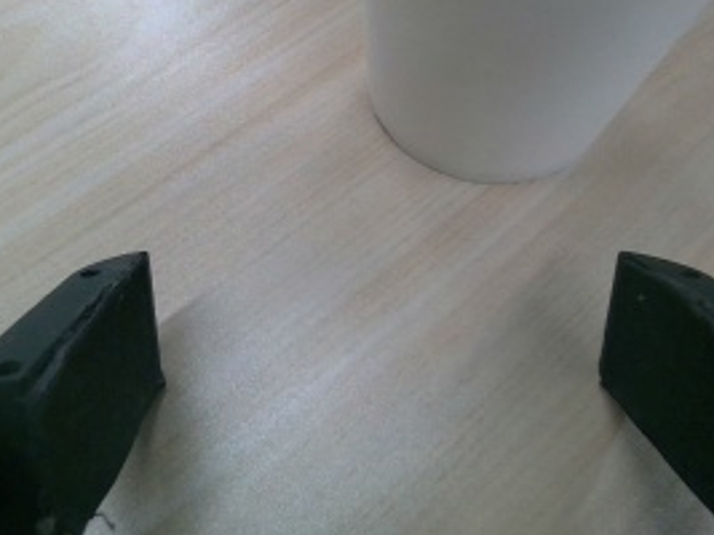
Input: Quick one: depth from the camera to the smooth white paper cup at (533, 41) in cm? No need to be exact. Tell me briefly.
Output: 9 cm or so.
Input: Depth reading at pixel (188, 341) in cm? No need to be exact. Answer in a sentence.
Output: Its depth is about 11 cm.
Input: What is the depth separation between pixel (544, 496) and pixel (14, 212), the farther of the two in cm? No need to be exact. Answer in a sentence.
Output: Pixel (14, 212) is farther by 2 cm.
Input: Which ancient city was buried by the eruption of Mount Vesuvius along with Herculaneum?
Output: Pompeii was buried by the eruption in AD 79.
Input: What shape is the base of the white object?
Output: Round
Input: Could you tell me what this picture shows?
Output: Two dark gripper fingers reach over a pale wood-grain surface, with the lower part of a smooth white, cup-like object standing near the top.
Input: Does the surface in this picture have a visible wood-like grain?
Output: Yes, the surface has a visible wood-like grain.
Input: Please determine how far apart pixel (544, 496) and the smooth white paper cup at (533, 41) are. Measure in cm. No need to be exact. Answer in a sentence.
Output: They're about 8 cm apart.
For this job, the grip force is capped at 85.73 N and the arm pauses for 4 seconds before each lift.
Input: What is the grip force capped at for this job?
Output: The grip force is capped at 85.73 N.
